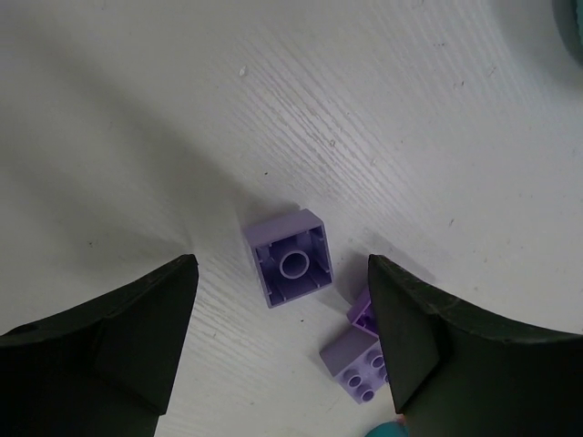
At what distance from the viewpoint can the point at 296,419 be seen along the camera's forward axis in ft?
0.700

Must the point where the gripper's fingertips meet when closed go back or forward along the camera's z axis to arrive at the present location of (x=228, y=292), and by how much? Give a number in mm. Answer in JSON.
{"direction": "forward", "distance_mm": 20}

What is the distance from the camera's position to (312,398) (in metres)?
0.212

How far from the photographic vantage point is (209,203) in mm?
151

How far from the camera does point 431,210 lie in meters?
0.194

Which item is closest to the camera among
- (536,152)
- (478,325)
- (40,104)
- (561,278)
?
(478,325)

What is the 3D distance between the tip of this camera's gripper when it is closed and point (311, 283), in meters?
0.020

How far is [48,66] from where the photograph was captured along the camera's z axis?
0.118 m

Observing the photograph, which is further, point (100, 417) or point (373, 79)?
point (373, 79)

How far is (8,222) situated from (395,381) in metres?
0.146

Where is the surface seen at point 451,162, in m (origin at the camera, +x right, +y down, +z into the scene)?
(0.083, -0.032, 0.187)

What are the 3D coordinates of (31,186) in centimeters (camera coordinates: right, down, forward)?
(-9.5, -1.4, 12.7)

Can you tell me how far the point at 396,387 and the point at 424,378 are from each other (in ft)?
0.089

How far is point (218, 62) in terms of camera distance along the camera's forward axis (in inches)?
5.29

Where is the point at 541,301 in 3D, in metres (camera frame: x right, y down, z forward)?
(0.180, 0.057, 0.257)

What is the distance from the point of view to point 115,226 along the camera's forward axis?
0.465 feet

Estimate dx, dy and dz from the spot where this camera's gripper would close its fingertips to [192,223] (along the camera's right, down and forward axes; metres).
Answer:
(-0.037, -0.016, 0.002)

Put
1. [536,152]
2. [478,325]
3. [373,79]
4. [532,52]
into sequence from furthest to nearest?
[536,152] > [532,52] > [373,79] > [478,325]

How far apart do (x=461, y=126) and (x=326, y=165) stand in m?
0.077

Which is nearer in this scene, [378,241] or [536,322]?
[378,241]

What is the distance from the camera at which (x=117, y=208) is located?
0.140m

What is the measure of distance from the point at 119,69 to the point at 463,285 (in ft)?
0.707

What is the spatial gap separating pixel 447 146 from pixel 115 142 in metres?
0.155

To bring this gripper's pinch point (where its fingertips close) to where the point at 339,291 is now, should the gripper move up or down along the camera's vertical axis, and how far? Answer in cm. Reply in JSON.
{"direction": "down", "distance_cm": 2.0}

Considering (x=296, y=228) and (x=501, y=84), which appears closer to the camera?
(x=296, y=228)

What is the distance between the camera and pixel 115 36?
0.121 m

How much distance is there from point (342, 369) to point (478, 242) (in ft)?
0.366
